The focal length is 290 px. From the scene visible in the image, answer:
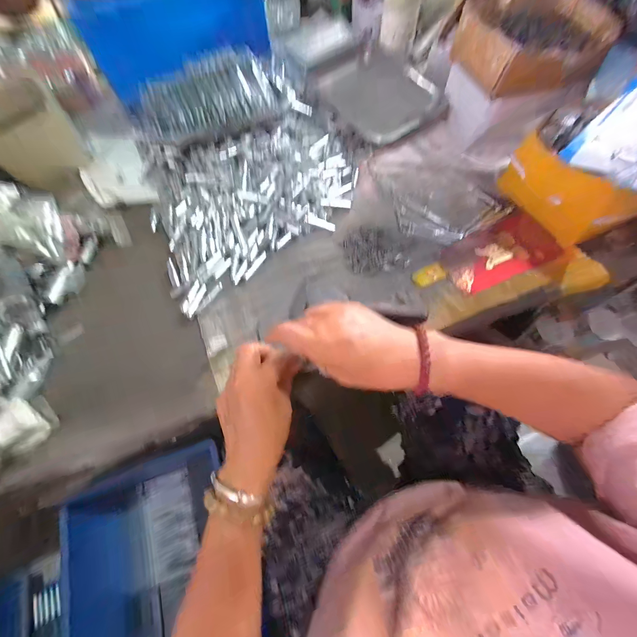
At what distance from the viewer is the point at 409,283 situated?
415 millimetres

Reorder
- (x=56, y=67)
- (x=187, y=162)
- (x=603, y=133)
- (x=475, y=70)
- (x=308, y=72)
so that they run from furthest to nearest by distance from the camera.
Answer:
(x=56, y=67) → (x=308, y=72) → (x=187, y=162) → (x=475, y=70) → (x=603, y=133)

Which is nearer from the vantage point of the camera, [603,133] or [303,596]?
[603,133]

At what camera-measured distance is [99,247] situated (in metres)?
0.476

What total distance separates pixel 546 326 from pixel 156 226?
966 millimetres

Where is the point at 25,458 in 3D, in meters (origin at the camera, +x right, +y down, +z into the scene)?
(-0.347, 0.165, 0.345)

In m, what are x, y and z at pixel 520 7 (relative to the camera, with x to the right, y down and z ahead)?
(0.306, -0.469, 0.440)

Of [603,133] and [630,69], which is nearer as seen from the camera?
[603,133]

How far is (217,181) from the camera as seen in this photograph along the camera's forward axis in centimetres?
48.4

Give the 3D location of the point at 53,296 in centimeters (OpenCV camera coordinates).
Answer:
(-39.1, -3.3, 43.1)

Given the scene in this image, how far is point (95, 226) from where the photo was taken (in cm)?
48.2

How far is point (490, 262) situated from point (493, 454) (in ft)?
0.927

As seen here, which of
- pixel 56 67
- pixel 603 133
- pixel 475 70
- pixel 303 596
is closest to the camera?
pixel 603 133

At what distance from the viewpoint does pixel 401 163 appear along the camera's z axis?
520 millimetres

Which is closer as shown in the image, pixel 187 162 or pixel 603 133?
pixel 603 133

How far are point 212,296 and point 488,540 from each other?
41.7 centimetres

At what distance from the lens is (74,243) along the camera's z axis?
46.1cm

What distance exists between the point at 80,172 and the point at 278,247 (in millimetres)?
425

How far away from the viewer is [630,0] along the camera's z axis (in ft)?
1.328

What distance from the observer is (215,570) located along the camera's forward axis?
0.898 feet

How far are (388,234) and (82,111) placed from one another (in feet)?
2.305

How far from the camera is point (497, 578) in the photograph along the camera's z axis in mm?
235

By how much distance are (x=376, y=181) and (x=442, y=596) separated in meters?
0.547
